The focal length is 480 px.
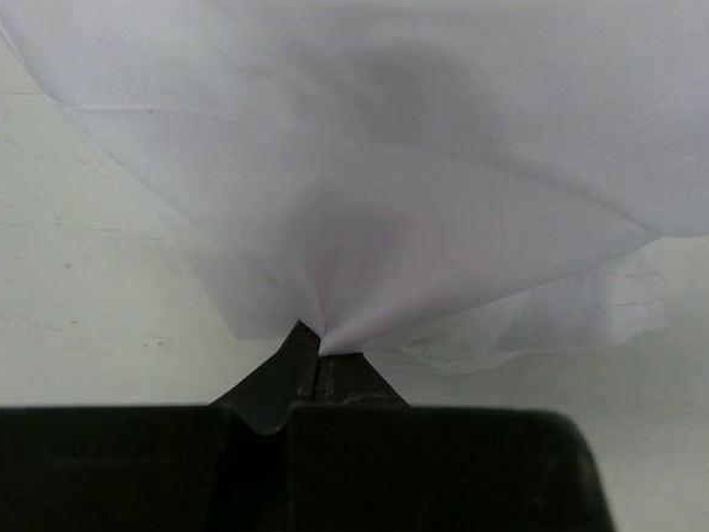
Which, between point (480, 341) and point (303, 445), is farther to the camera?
point (480, 341)

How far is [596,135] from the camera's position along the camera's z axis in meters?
0.121

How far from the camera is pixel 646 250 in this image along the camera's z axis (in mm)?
131

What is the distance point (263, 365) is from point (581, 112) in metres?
0.098

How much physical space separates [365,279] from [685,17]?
0.325ft

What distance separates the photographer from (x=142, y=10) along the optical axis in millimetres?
117

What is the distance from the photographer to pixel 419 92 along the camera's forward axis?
0.121 metres

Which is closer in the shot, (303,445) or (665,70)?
(303,445)

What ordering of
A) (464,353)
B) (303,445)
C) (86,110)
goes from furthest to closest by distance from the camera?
(464,353) > (86,110) > (303,445)

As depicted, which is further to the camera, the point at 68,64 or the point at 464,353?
the point at 464,353

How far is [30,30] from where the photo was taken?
123 millimetres

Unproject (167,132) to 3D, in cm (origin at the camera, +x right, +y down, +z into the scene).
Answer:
(-5.3, -3.8, 13.5)

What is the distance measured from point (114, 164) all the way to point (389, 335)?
0.098 m

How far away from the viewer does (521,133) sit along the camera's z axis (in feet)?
0.406

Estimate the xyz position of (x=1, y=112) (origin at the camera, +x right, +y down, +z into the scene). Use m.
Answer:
(-0.102, -0.045, 0.135)

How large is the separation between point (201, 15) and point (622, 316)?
0.142 m

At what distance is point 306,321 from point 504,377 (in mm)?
71

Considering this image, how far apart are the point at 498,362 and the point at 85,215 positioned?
0.141 m

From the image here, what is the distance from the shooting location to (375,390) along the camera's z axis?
0.087m

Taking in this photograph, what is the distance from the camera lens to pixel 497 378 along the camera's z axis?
16.0 centimetres

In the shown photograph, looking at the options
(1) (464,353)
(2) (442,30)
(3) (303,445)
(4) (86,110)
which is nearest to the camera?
(3) (303,445)

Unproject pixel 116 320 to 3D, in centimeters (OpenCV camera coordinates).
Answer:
(-8.6, 2.0, 16.9)

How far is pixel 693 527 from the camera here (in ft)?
0.603
